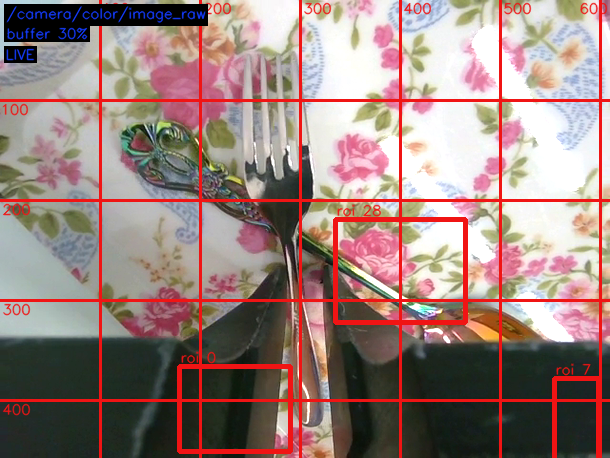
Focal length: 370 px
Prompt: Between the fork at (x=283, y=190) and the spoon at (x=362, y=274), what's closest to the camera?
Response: The fork.

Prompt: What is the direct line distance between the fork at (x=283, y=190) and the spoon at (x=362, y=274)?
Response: 5.0 centimetres.

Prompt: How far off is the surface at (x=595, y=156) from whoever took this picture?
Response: 13.3 centimetres.

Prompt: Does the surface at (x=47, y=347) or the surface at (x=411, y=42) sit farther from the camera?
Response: The surface at (x=411, y=42).

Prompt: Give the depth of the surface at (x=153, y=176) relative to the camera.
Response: 14.1 centimetres.

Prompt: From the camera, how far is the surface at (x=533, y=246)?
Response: 14.7 centimetres.

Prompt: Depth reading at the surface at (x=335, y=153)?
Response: 13.5 centimetres.

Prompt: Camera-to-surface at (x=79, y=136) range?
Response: 13.6 centimetres.

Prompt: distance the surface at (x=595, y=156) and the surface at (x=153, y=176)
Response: 16.2 centimetres.

